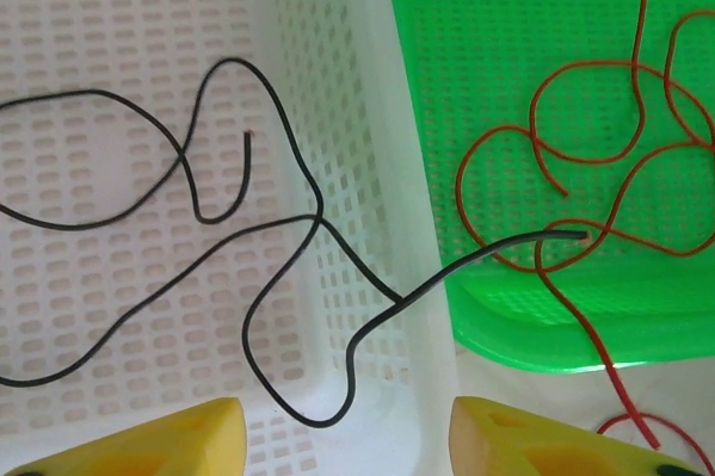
> After the gripper moves 8 inches in its pointing direction, are the fingertips short of the point level with the green basket at <507, 34>? Write 1 for yes and 0 for no.
1
> Would you say my fingertips are to the left of the white basket at <76, 57>? Write 1 for yes and 0 for no.
0
> Is the green basket at <507, 34> currently to the right of your hand? Write 1 for yes and 0 for no.
1
